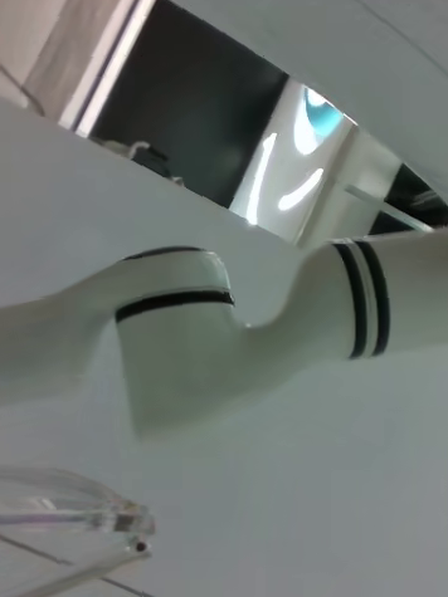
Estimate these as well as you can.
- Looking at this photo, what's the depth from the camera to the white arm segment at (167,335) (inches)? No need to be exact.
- 15 inches
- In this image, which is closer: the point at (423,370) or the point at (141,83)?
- The point at (423,370)
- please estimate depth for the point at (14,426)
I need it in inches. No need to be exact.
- 28 inches
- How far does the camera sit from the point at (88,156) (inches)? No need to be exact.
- 29 inches
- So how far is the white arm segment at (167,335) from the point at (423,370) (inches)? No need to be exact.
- 20 inches
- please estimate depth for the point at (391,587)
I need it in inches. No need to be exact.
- 31 inches
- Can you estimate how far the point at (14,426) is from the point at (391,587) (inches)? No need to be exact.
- 17 inches
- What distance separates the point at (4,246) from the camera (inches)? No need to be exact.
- 28 inches
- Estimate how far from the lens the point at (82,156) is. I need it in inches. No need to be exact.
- 29 inches
